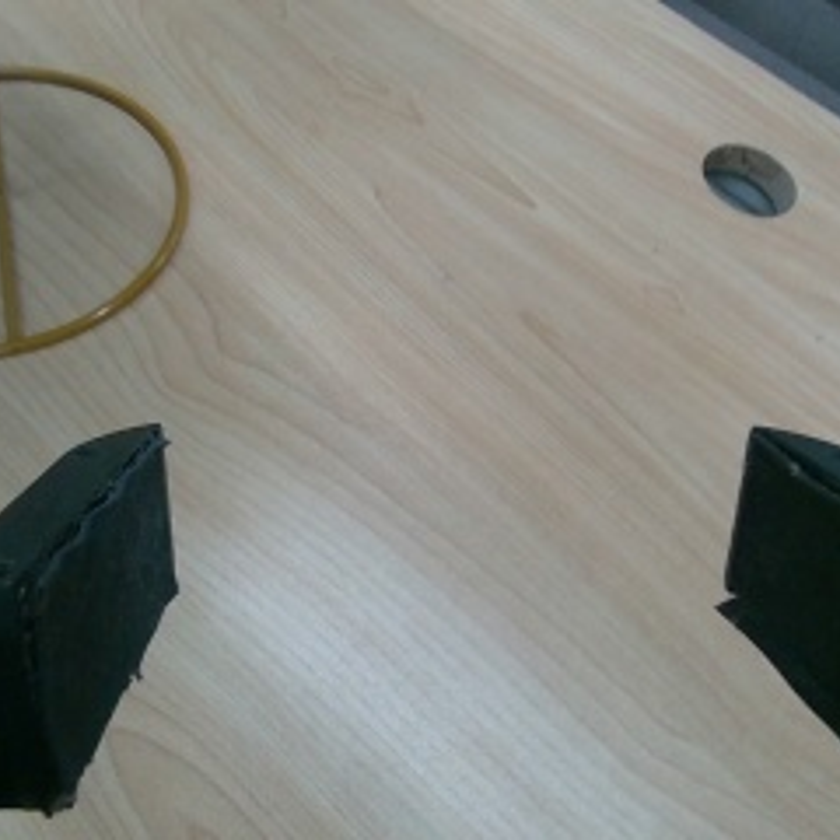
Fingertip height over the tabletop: 162 millimetres
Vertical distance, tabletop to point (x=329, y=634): 0 millimetres
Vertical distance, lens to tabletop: 263 millimetres
